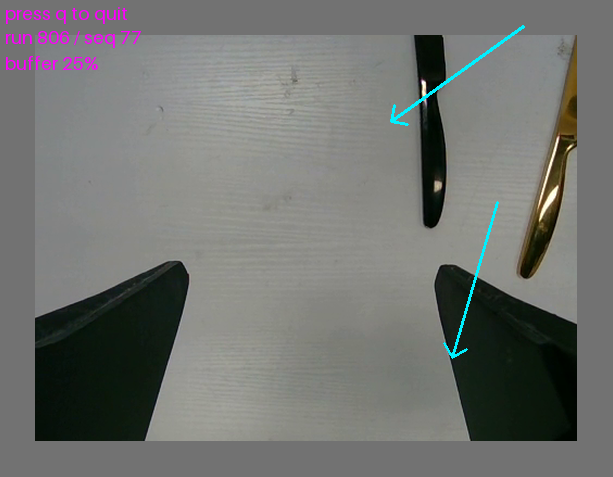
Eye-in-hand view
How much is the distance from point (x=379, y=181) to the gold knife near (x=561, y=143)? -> ~13.1 cm
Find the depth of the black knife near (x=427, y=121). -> ~29.0 cm
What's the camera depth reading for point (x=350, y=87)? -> ~29.2 cm
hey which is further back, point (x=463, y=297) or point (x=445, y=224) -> Point (x=445, y=224)
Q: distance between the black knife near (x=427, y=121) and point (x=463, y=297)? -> ~20.0 cm
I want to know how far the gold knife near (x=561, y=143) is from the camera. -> ~28.8 cm
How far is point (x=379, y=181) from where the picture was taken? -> ~29.7 cm
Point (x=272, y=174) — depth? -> ~30.0 cm
